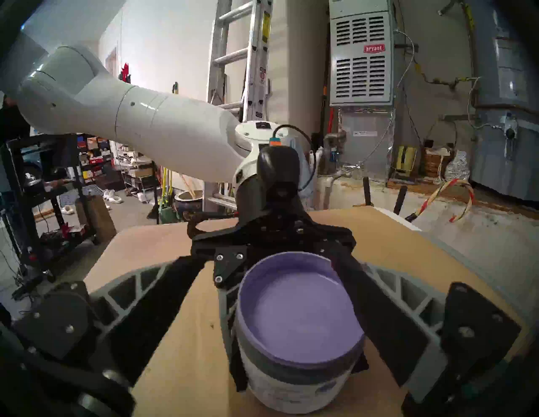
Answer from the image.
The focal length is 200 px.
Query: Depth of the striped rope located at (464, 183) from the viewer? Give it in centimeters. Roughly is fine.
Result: 83 cm.
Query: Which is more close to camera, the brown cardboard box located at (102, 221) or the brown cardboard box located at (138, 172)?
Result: The brown cardboard box located at (102, 221).
